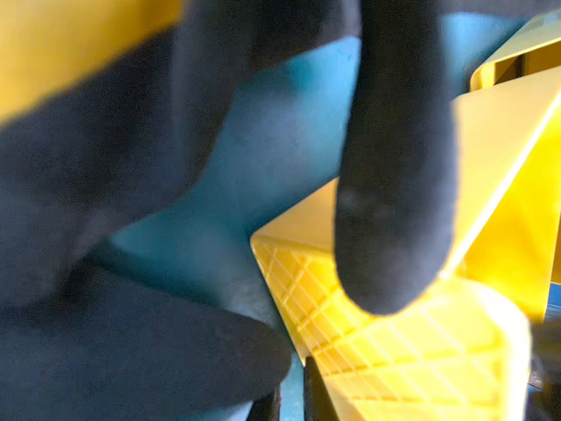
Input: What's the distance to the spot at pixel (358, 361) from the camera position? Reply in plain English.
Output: Its depth is about 6.9 cm.
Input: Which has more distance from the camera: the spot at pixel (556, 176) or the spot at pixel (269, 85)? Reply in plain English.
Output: The spot at pixel (556, 176) is more distant.
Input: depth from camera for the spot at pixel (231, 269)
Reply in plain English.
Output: The spot at pixel (231, 269) sits about 7.6 cm away.
